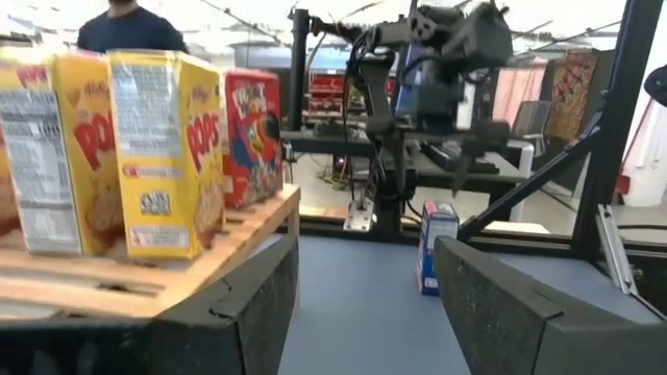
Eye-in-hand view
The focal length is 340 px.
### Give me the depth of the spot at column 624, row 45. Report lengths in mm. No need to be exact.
It's 519mm away.

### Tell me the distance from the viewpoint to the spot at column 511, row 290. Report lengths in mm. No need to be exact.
About 68mm from the camera.

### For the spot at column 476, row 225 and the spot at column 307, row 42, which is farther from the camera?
The spot at column 307, row 42 is farther.

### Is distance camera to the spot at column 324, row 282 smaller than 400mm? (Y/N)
N

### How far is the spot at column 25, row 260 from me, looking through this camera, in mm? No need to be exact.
Somewhere near 204mm.

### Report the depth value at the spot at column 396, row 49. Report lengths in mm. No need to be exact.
Somewhere near 580mm.

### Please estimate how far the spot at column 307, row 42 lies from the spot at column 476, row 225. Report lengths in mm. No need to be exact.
~815mm

